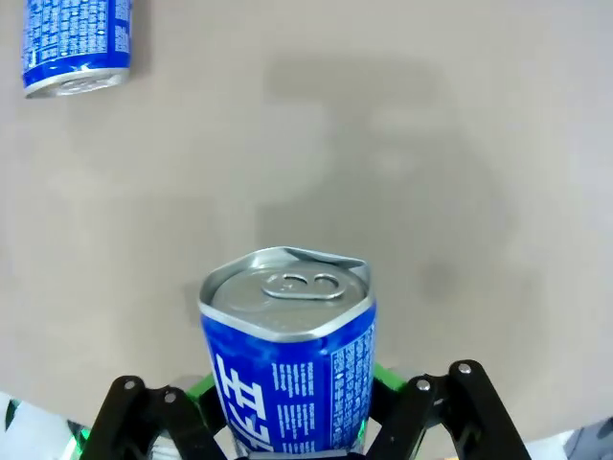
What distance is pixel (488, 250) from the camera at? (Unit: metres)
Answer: approx. 0.17 m
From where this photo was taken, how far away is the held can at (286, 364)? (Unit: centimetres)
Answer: approx. 8 cm
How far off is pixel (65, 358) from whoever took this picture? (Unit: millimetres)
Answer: approx. 204 mm
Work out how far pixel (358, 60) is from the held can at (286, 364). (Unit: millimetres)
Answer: approx. 126 mm
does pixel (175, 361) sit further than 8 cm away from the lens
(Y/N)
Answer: Y
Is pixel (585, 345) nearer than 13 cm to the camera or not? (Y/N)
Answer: N
